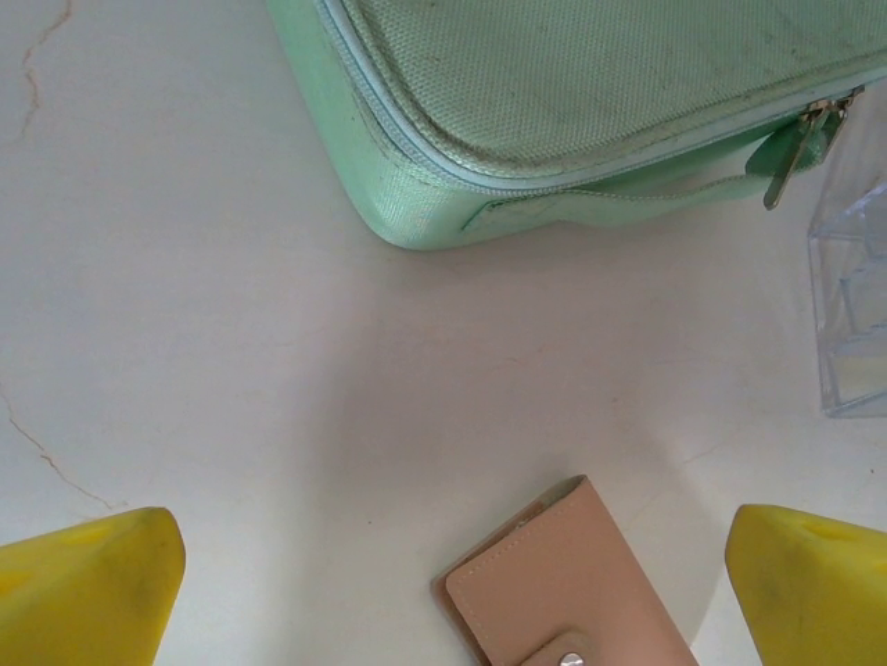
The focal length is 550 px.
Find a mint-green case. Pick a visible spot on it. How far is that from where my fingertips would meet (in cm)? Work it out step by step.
Where the fingertips would meet: at (453, 535), depth ≈ 9.4 cm
Mint-green case: at (476, 121), depth ≈ 15.1 cm
Forward = object depth − fingertip depth = 15.1 − 9.4 = 5.7 cm
Right of the fingertips ≈ 0.7 cm
Down from the fingertips ≈ -9.3 cm
Distance = √(forward² + right² + down²) = √(5.7² + 0.7² + (-9.3)²) = 10.9 cm
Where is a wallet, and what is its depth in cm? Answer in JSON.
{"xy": [552, 593], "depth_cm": 21.1}
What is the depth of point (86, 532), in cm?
8.3
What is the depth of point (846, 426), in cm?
27.5
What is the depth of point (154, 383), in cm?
20.7
